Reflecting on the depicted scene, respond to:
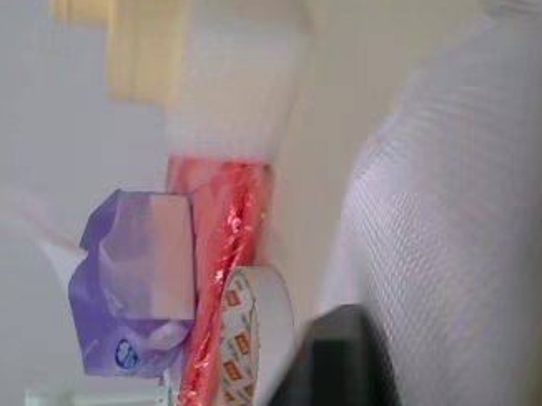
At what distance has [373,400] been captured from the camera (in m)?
0.069

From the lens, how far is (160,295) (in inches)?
15.57

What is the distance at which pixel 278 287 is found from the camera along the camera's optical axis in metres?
0.319

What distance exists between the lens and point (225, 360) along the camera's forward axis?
1.210 feet

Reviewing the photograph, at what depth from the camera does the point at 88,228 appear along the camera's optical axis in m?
0.427

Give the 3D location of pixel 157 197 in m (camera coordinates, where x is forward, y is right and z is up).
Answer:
(0.427, -0.071, 0.003)

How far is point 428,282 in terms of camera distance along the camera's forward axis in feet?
0.267

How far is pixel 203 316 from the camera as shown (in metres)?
0.392

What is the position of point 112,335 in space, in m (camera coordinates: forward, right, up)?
(0.398, -0.094, -0.080)

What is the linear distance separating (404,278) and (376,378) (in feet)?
0.054

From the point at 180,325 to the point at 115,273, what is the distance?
0.049 metres

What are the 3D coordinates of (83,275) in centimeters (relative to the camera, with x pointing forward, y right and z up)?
(41.2, -11.4, -4.5)

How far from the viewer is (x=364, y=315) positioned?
3.37 inches

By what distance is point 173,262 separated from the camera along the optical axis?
16.00 inches
